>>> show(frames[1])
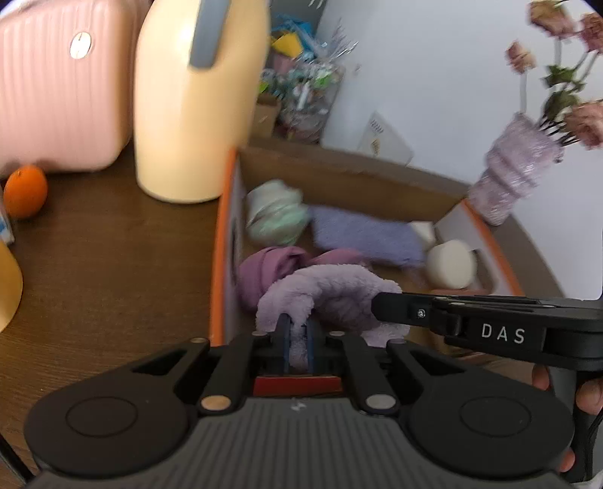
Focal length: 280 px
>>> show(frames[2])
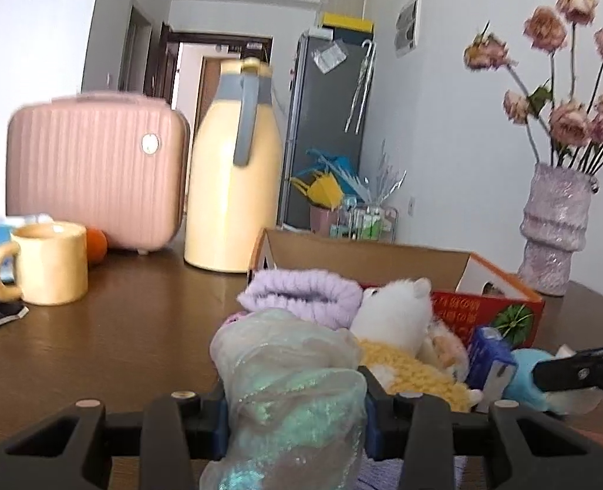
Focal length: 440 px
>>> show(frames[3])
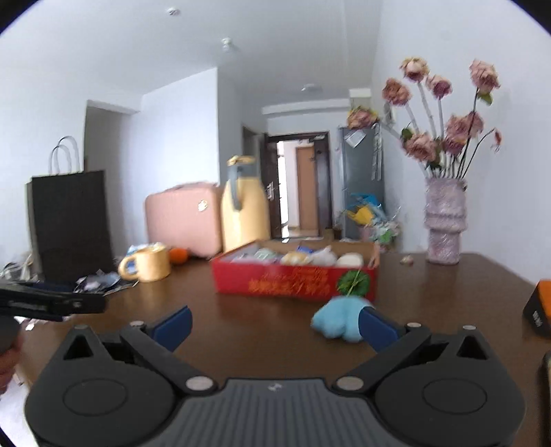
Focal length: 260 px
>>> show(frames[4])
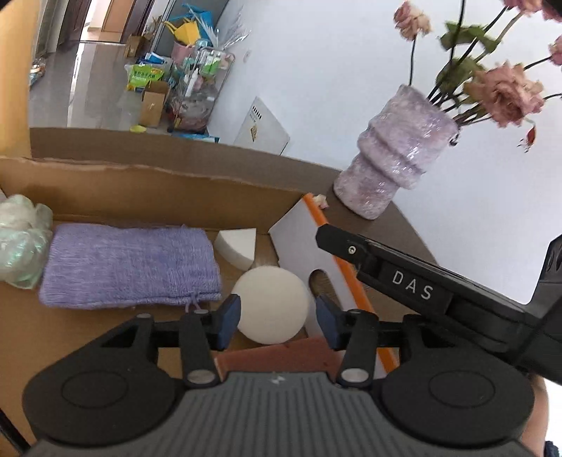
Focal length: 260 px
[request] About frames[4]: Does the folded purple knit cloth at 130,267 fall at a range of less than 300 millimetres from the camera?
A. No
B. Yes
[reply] B
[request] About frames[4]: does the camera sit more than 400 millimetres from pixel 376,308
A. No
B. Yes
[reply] A
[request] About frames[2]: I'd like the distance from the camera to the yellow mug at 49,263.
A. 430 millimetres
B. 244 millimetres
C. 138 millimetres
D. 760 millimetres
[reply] A
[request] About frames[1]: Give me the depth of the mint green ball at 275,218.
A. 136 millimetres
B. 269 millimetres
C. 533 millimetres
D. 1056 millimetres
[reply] B
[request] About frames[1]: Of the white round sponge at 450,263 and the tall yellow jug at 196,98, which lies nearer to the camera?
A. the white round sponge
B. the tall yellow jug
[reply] B
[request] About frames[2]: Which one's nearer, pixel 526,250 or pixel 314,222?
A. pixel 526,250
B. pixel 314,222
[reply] A
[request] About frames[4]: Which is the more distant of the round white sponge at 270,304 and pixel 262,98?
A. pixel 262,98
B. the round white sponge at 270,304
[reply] A
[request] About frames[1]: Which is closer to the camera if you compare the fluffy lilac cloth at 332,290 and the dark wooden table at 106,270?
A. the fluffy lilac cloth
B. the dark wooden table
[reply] A
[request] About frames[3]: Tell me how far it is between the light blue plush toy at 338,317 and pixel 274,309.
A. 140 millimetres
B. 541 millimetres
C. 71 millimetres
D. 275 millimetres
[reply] A
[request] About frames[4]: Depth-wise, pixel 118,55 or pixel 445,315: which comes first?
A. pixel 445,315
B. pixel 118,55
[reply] A
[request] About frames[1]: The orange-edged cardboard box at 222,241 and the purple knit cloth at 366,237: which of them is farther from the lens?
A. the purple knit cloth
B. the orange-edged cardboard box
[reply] A
